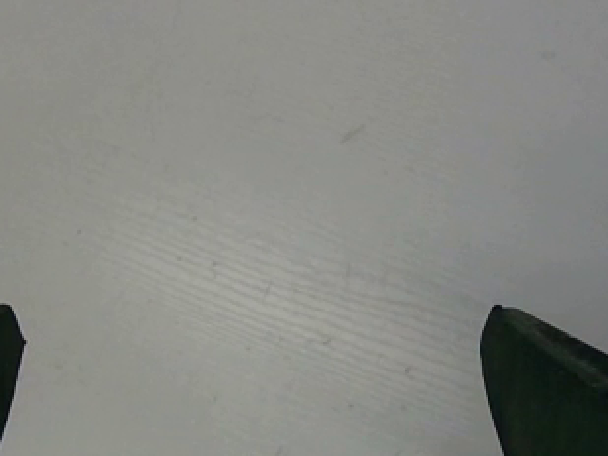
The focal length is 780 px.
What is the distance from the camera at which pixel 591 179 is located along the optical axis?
13.42 inches

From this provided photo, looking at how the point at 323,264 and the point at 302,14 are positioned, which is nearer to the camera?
the point at 323,264

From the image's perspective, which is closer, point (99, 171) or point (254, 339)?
point (254, 339)

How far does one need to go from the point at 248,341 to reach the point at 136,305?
0.055 metres

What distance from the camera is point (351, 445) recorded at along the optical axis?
325 mm

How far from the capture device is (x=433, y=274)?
1.114 ft

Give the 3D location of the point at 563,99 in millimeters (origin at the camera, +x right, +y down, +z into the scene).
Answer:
(115, -57, 352)

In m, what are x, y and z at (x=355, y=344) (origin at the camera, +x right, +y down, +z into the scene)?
(0.021, 0.050, 0.336)

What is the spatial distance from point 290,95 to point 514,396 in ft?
0.850

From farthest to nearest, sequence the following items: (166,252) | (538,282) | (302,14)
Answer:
1. (302,14)
2. (166,252)
3. (538,282)

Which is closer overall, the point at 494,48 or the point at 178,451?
the point at 178,451

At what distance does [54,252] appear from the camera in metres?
0.366

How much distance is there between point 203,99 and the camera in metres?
0.378

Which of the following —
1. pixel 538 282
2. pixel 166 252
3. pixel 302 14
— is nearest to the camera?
pixel 538 282

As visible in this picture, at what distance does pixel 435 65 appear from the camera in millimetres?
366

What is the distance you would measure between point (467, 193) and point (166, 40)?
0.553 ft

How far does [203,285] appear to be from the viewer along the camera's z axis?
0.352 meters

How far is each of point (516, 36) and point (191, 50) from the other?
0.156m

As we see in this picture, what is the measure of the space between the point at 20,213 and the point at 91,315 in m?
0.066

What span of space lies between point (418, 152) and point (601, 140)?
3.07 inches

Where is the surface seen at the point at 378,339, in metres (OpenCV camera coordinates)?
(0.031, 0.047, 0.335)

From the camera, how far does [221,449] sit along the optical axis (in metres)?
0.332

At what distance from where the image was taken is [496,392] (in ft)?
0.471
